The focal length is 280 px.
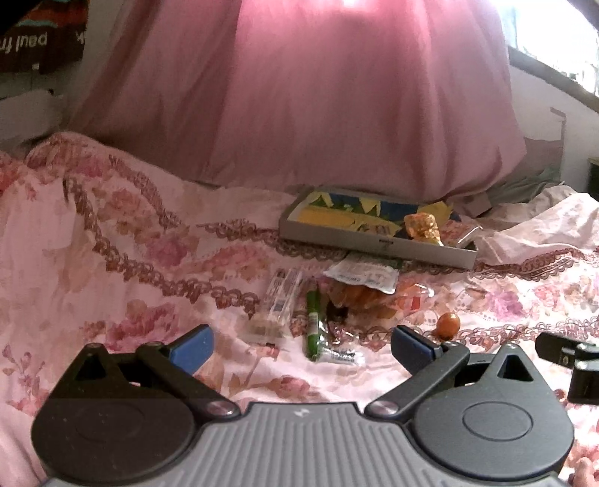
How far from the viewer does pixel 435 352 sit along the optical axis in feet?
0.306

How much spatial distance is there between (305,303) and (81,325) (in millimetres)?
332

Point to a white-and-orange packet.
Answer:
(365,279)

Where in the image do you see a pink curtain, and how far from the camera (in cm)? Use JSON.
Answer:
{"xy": [318, 94], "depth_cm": 68.8}

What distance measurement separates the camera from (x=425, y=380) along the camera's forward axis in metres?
0.070

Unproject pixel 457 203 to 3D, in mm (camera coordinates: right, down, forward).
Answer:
(429, -156, 674)

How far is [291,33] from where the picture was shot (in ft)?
1.895

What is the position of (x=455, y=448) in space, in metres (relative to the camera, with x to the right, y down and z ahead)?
(0.031, 0.038, 0.040)

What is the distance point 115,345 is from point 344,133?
731 mm

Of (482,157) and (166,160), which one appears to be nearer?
(482,157)

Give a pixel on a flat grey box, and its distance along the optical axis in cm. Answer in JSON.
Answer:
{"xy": [374, 245], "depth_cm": 44.8}

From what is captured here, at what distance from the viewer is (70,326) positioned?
28.6 centimetres

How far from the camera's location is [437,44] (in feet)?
1.629

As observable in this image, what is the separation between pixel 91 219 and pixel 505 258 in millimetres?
759

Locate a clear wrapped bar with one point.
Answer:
[279,304]

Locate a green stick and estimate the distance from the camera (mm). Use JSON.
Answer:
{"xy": [313, 322], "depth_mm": 327}

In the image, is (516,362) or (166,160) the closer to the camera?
(516,362)

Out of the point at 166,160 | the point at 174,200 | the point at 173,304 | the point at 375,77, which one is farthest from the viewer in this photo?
the point at 166,160

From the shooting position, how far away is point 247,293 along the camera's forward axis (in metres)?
0.376

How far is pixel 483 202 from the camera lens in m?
0.665

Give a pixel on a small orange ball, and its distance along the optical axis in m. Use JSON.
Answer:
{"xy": [448, 324], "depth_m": 0.312}

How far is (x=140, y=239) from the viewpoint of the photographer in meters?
0.453

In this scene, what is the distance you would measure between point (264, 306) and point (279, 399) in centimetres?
12.0
